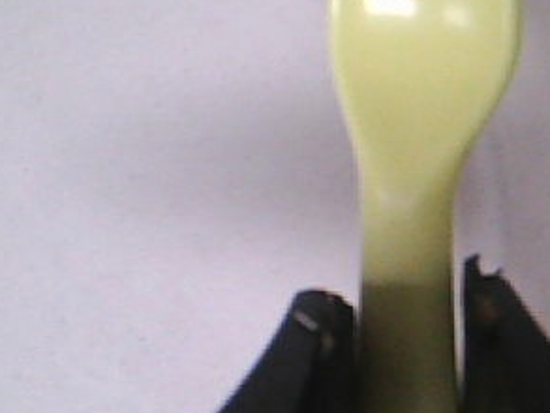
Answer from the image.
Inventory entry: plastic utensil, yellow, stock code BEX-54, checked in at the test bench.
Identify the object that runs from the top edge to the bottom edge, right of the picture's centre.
It is a pale yellow utensil, like a spoon or fork, with its tip out of view.
Going by depth from the camera, is the spot at pixel x=438, y=282 the nearer one relative to the point at x=130, y=145? Reply YES or NO.
YES
What's the camera depth reading for the point at x=423, y=32, in mm?
roughly 108 millimeters
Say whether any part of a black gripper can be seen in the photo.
Yes, black gripper fingers can be seen at the bottom of the photo.
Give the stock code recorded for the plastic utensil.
BEX-54
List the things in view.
In view are a pale yellow utensil, two black gripper fingers and a plain pale surface.
Which object, the spot at pixel x=79, y=64 or the spot at pixel x=306, y=410, has more distance to the camera?
the spot at pixel x=79, y=64
Using depth, how far is the point at x=130, y=145 from the point at x=423, y=32, in mm?
roughly 97 millimeters
